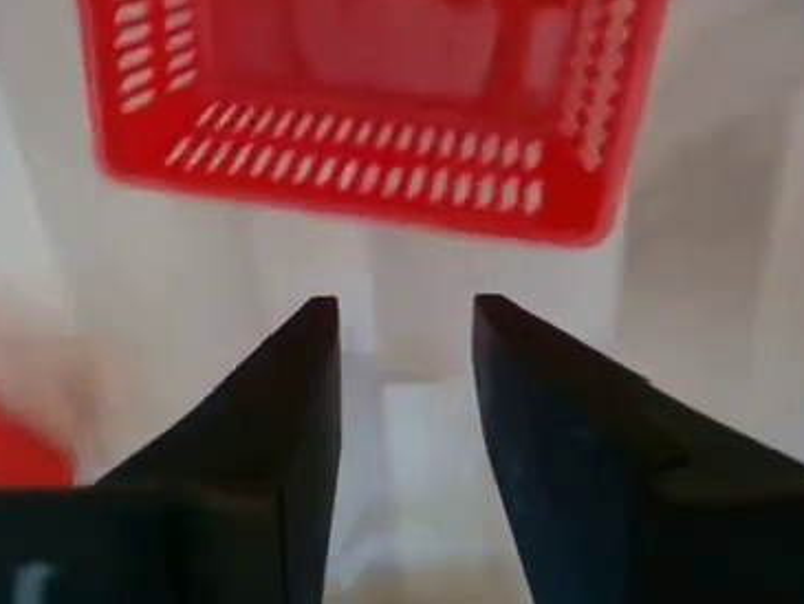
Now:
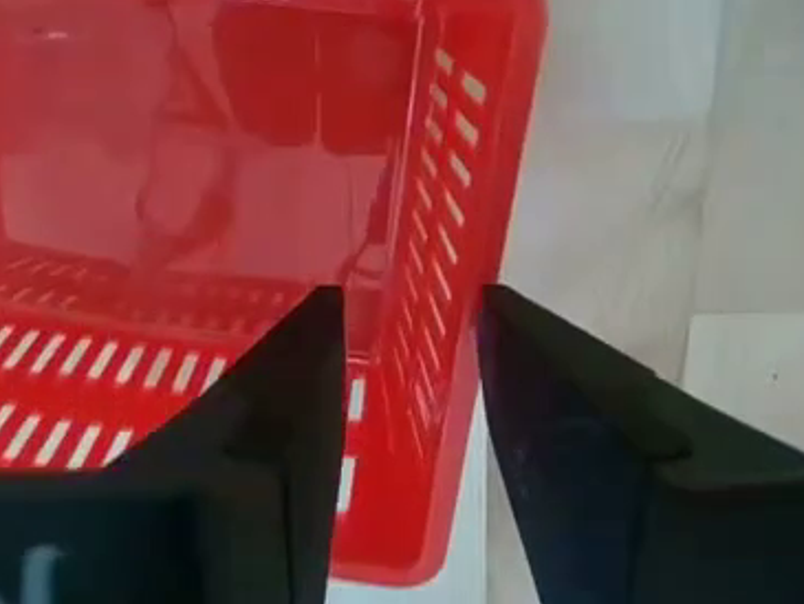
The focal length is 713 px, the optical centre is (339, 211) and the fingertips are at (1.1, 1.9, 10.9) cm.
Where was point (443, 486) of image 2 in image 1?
[612, 190]
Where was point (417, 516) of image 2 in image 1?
[598, 207]
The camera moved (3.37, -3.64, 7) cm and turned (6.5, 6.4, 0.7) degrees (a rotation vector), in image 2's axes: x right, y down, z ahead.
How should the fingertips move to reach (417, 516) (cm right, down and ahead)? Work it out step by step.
In image 1: (598, 207)
Lens distortion: small
Corrected for the turn = (598, 207) rotated by (-6.5, -6.4, -0.7) degrees = (513, 284)
Disparity in y = 284 - 516 = -232 px
Pixels from centre = 284 - 211 = 73 px
Depth = (focal length * move down - pixels from centre * move ahead) / disparity = (713 * (-3.64) - 73 * 7) / (-232) = (-2595.32 - 511) / (-232) = -3106.32 / (-232) = 13.4 cm
Right of the camera = (x - centre x) * depth / focal length = (417 - 339) * 13.4 / 713 = 1.5 cm
Down from the camera = (y - centre y) * depth / focal length = (516 - 211) * 13.4 / 713 = 5.7 cm
From the fingertips = (right, down, depth) - fingertips = (1.5, 5.7, 13.4) - (1.1, 1.9, 10.9) = (0.4, 3.8, 2.5) cm
Would the fingertips close on that exact spot? no
